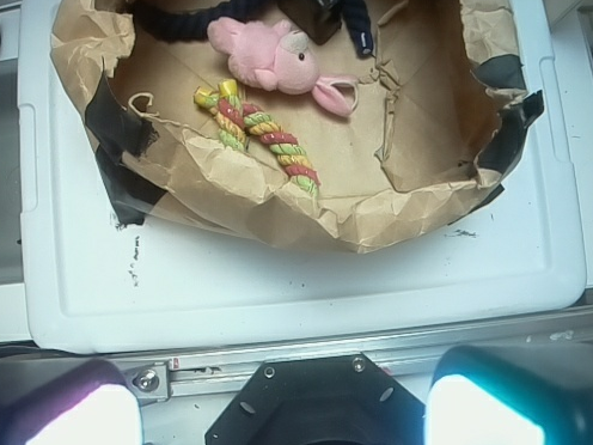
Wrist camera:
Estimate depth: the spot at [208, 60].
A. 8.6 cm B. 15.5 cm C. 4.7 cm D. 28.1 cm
D. 28.1 cm
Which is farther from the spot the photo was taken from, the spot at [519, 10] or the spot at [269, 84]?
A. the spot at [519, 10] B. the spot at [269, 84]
A. the spot at [519, 10]
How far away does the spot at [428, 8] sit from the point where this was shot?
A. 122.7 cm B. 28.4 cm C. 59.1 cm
B. 28.4 cm
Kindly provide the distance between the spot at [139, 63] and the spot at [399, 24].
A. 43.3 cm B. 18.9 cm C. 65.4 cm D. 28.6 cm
B. 18.9 cm
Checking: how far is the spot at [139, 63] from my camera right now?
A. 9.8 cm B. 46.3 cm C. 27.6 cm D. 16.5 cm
C. 27.6 cm
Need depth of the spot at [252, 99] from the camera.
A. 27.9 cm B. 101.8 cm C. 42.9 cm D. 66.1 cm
A. 27.9 cm
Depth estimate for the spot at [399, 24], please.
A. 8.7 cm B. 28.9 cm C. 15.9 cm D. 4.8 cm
B. 28.9 cm
